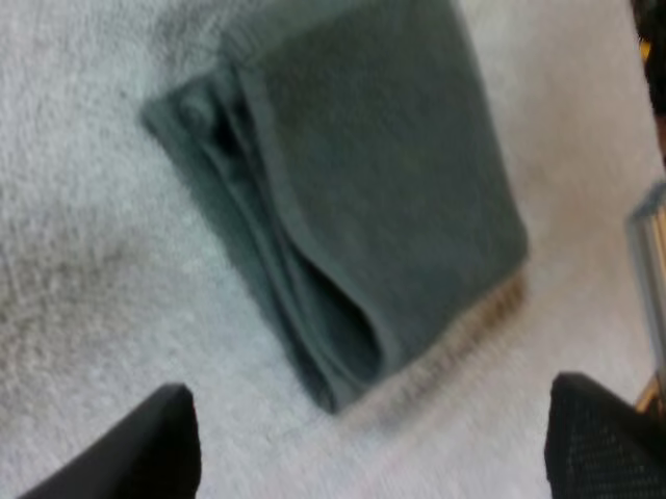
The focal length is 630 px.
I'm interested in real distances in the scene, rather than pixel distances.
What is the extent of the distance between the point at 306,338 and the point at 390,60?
10.8cm

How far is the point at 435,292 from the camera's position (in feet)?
0.83

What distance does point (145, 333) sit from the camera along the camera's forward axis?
0.20 meters

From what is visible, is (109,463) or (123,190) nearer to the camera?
(109,463)

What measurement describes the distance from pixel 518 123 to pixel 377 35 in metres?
0.14

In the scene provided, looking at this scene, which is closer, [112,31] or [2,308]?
[2,308]

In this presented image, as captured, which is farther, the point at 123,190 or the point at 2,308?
the point at 123,190

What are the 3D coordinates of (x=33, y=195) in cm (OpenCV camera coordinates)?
(-8.6, -1.8, 17.5)

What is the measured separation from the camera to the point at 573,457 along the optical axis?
92 millimetres

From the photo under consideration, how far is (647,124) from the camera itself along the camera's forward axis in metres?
0.47

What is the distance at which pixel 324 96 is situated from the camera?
0.716 feet

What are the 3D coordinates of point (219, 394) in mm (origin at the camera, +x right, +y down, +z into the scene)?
(-42, 45, 212)

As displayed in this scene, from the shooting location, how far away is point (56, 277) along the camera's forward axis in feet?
0.58

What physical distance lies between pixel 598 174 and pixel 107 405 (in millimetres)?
338

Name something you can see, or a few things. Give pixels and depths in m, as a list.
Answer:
- folded towel [354,187]: 0.233 m

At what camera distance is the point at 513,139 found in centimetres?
34.3

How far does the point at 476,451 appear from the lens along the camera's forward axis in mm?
312

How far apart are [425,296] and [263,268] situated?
66 millimetres
